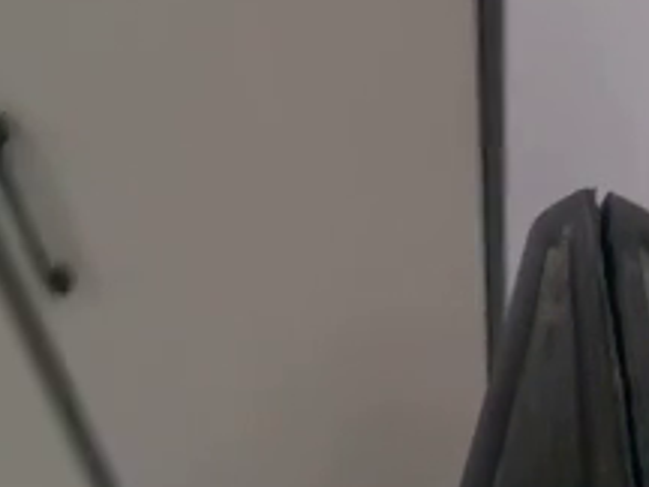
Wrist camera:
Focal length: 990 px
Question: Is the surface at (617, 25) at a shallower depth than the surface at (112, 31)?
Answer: No

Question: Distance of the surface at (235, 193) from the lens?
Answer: 21.6 inches

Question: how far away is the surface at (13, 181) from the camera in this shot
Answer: 21.9 inches

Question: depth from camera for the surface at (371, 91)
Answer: 19.7 inches

